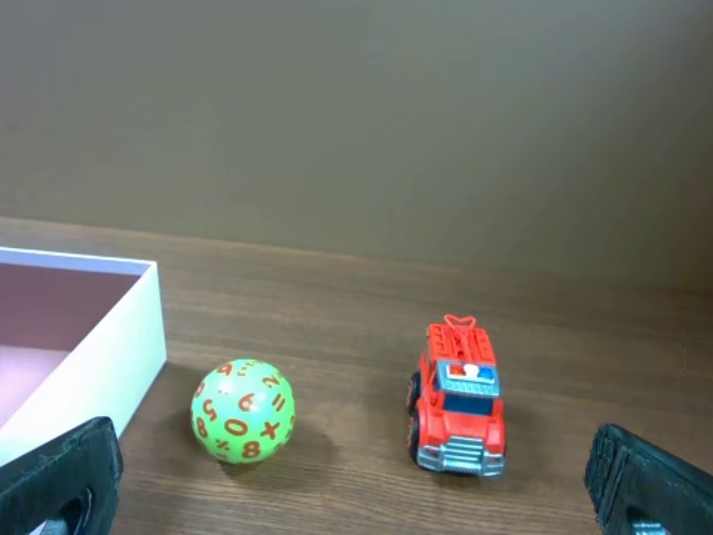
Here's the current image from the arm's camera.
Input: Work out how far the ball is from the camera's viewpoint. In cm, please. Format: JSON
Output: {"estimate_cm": 28.3}
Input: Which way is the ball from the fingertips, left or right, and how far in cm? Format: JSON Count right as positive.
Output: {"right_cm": -7.1}
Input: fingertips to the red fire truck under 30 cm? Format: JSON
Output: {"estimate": true}
